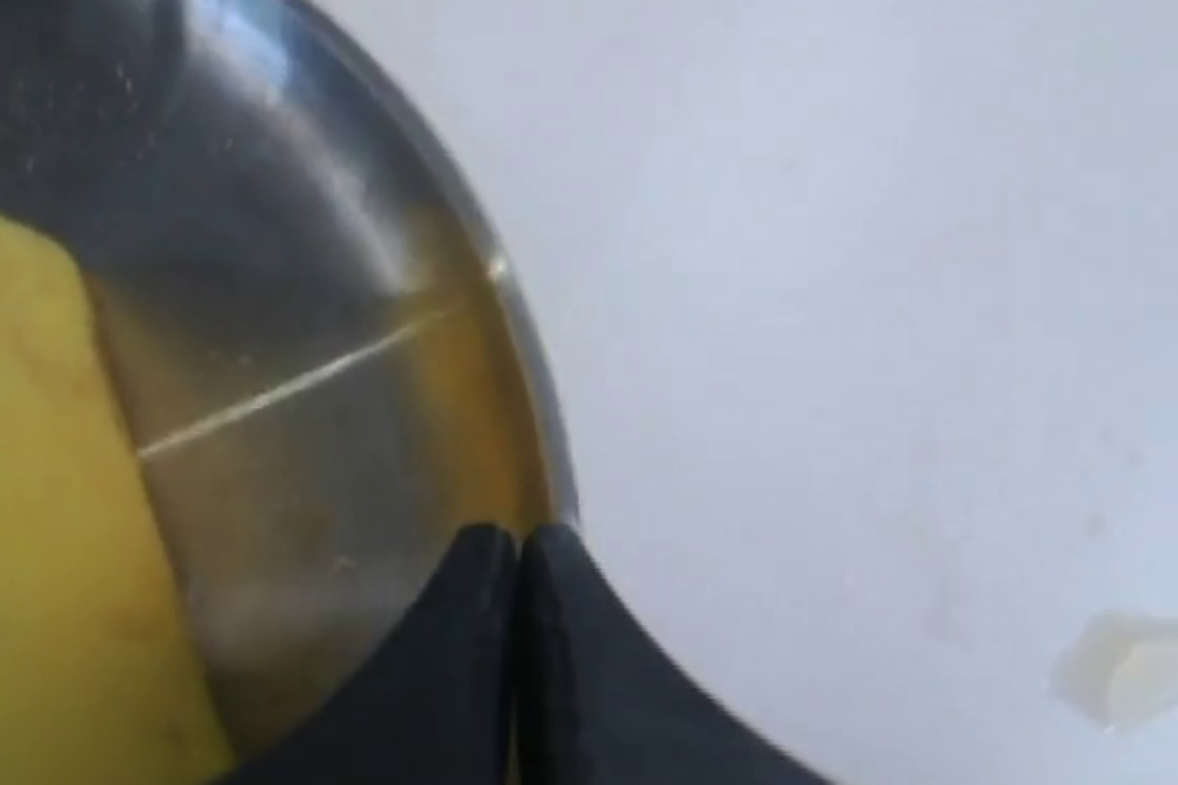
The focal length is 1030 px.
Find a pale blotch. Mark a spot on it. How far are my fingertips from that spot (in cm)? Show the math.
Where the fingertips would meet: pixel (516, 656), depth ≈ 12.0 cm
Pale blotch: pixel (1118, 666), depth ≈ 14.5 cm
Ahead = object depth − fingertip depth = 14.5 − 12.0 = 2.5 cm
Right of the fingertips ≈ 8.4 cm
Down from the fingertips ≈ 0.8 cm
Straight-line distance = √(ahead² + right² + down²) = √(2.5² + 8.4² + 0.8²) = 8.8 cm
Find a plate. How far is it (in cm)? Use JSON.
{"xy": [316, 323], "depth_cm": 16.4}
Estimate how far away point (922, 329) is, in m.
0.160
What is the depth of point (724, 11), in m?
0.177
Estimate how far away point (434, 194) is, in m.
0.172
